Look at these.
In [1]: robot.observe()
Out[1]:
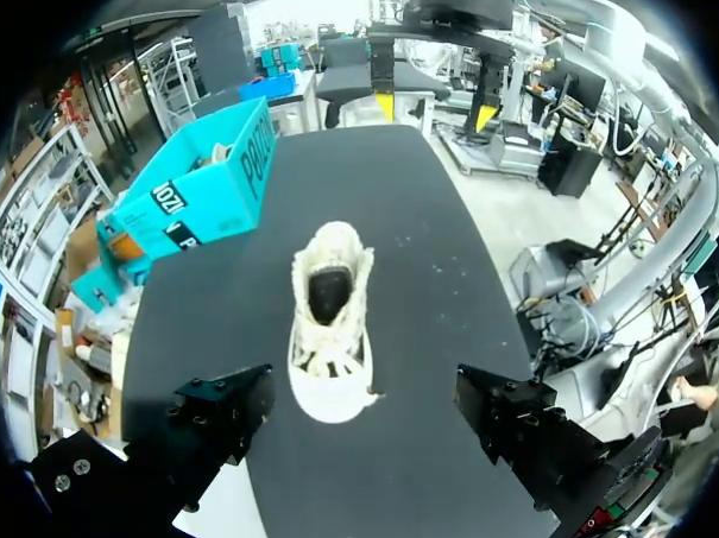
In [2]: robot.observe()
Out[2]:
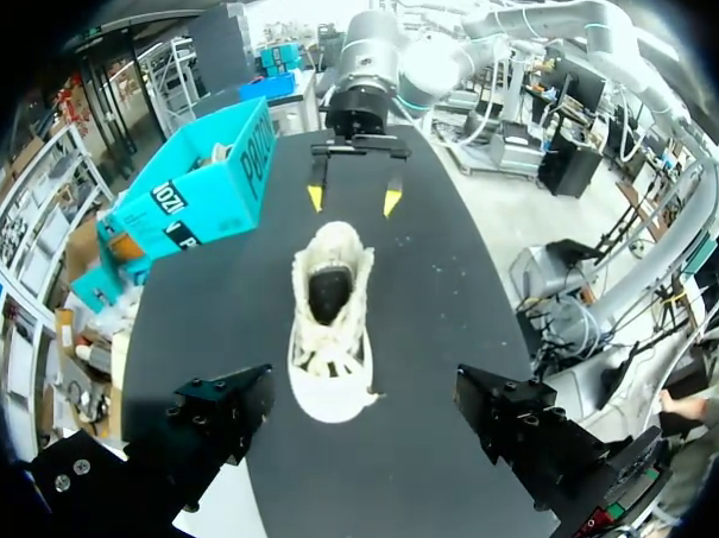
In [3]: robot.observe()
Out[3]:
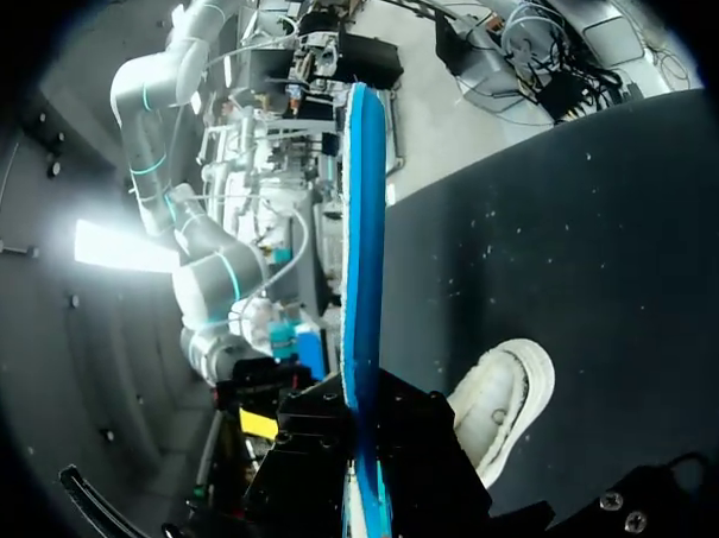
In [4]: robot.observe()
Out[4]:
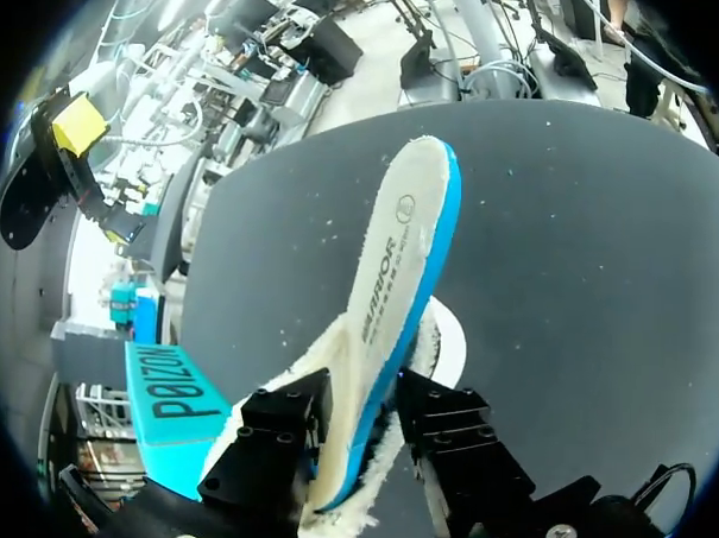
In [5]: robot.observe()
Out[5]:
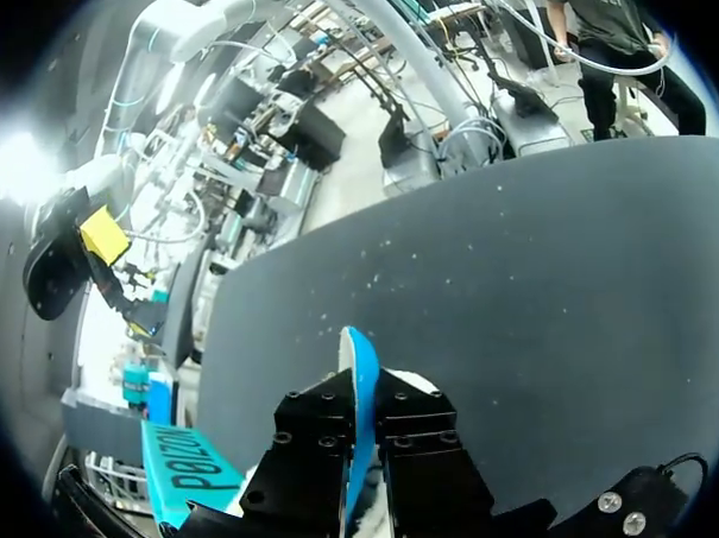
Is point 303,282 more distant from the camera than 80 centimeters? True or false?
false
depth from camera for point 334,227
33.3 centimeters
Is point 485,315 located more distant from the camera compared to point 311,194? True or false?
false
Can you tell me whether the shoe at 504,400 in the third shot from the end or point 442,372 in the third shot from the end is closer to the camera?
the shoe at 504,400 in the third shot from the end
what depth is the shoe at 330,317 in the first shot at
26.2 centimeters
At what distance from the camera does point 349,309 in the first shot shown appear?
24.5 centimeters
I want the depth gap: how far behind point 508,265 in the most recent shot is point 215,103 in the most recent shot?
139.0 centimeters
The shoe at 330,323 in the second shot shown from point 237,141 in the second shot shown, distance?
34.7 centimeters
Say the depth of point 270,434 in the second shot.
24.7 centimeters
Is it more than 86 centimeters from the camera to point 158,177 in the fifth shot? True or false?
true
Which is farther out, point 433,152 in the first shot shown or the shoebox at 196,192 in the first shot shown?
point 433,152 in the first shot shown
